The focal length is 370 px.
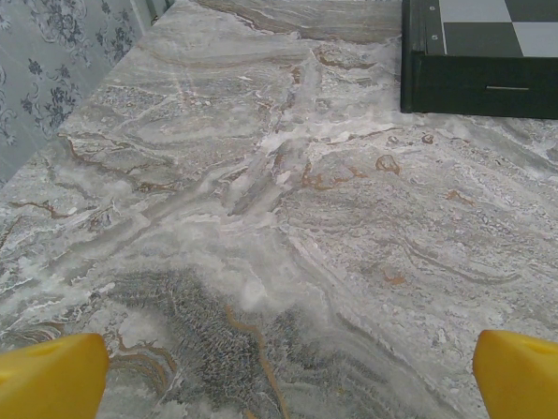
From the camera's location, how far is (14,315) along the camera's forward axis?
0.175 metres

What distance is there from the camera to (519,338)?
0.265 feet

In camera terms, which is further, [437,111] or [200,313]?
[437,111]

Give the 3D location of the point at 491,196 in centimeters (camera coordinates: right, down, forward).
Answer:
(11.3, -0.7, 19.2)

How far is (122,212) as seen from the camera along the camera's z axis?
211 millimetres

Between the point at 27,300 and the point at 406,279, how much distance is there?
0.184 metres

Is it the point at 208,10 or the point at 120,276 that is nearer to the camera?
the point at 120,276

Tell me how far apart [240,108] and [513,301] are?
20.1cm

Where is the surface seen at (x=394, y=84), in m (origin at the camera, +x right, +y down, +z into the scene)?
(0.083, -0.089, 0.262)

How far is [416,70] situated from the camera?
0.723 feet

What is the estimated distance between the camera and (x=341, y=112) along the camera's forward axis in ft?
0.814

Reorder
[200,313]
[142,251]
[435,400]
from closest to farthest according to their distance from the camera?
1. [435,400]
2. [200,313]
3. [142,251]

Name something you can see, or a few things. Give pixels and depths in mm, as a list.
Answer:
- chequered board (488, 45): 209 mm

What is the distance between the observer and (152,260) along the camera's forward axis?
188 mm

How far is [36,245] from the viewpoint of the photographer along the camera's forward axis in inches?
7.94

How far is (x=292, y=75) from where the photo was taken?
282mm

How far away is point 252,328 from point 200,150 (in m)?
0.125

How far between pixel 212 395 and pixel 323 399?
0.044 m
